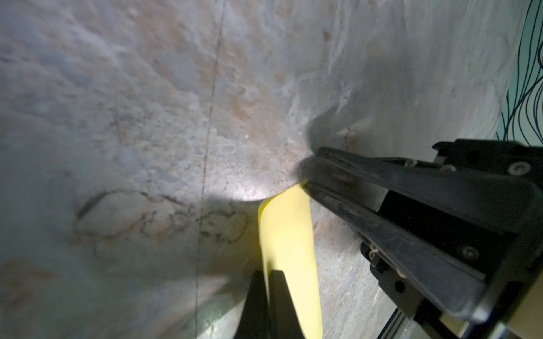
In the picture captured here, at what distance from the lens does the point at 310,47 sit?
8.6 cm

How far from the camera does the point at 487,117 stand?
1.110 ft

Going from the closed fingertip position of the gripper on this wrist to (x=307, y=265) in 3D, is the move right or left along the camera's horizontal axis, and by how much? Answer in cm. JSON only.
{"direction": "right", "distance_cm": 2.5}

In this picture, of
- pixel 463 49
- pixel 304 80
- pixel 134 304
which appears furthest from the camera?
pixel 463 49

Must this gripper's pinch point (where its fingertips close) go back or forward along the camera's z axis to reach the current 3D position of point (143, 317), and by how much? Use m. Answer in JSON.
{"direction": "back", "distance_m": 0.026}

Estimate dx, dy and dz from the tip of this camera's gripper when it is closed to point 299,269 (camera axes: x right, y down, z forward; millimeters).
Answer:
(19, 5, 20)

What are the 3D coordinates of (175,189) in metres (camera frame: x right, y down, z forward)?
(-0.032, 0.006, 0.066)

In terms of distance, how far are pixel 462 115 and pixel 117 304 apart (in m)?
0.369

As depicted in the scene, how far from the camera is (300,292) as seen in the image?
0.120m

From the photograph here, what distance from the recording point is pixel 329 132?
0.346 feet

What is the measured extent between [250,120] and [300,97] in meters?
0.028

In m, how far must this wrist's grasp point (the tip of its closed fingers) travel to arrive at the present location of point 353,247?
0.089

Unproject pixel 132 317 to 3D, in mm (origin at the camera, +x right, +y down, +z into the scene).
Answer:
(-48, 48, 67)

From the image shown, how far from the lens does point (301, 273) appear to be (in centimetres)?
11.7

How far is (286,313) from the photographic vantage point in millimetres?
67

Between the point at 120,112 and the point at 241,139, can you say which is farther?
the point at 241,139

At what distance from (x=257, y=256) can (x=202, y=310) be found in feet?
0.103

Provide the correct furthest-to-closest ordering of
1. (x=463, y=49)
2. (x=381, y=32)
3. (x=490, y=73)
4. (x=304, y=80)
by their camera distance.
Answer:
(x=490, y=73) > (x=463, y=49) > (x=381, y=32) > (x=304, y=80)

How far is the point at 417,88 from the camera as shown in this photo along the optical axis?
0.511 ft

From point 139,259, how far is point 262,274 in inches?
1.98

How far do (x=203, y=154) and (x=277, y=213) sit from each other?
0.046 metres

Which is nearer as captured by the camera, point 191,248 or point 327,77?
point 191,248

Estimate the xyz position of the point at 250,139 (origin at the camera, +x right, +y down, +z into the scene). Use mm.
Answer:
(-7, -13, 79)

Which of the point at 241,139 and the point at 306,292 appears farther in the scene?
the point at 306,292

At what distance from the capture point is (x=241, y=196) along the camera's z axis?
0.082 meters

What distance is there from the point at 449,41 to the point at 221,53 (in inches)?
8.73

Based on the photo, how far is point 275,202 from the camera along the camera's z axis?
0.306ft
